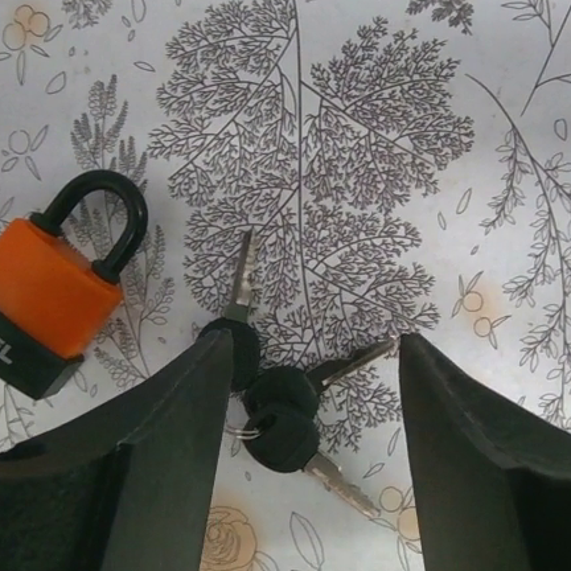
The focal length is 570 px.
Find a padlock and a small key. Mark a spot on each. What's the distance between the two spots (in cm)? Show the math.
Padlock: at (23, 312), depth ≈ 17.5 cm
Small key: at (284, 447), depth ≈ 18.3 cm
Difference in the image plane ≈ 9.2 cm
Depth difference = 18.3 - 17.5 = 0.8 cm
Total distance = √(difference in the image plane² + depth difference²) = √(9.2² + 0.8²) = 9.2 cm
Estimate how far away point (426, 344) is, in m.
0.13
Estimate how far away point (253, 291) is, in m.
0.19
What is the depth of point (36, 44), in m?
0.20
